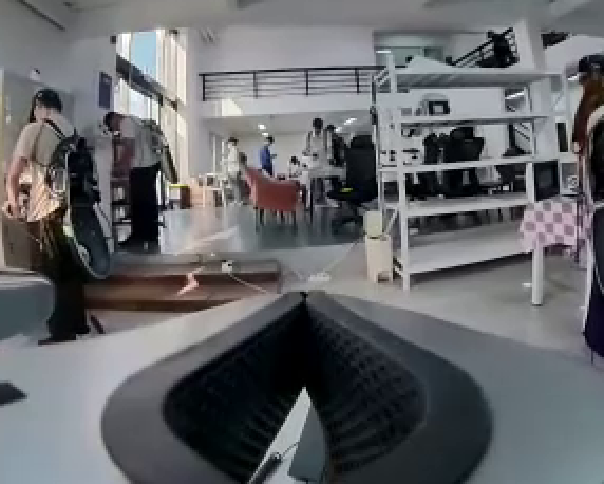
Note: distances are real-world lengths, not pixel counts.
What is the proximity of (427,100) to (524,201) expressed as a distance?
4.239 ft

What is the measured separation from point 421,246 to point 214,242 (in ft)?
7.217

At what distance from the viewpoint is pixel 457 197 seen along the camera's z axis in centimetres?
317.2

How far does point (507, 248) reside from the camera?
8.670ft

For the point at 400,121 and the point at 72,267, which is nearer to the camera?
the point at 72,267

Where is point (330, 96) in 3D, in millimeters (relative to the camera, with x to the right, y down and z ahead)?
(599, -2979, 6091)

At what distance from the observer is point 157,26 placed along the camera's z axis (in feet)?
8.095

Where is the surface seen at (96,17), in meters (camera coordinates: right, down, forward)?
(-2.188, -2.147, 2.396)

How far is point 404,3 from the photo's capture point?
2.493 m

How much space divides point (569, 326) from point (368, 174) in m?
2.454

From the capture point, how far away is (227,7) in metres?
2.430

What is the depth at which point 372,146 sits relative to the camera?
3611mm

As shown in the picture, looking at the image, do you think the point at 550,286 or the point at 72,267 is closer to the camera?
the point at 72,267

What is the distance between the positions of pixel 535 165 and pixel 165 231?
4.074 metres

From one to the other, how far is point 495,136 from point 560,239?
373.4 centimetres

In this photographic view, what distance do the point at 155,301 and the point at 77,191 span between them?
110.5 cm

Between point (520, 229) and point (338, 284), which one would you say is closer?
point (520, 229)

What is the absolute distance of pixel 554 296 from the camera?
2052 mm

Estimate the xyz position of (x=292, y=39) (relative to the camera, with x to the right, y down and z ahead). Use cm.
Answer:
(-21.1, -408.8, 560.4)

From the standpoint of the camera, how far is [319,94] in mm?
6076

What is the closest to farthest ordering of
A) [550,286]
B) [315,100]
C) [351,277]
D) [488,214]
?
[550,286], [351,277], [488,214], [315,100]

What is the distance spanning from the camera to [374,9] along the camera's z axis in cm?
250.9

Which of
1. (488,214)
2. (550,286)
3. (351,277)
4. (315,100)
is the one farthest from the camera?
(315,100)
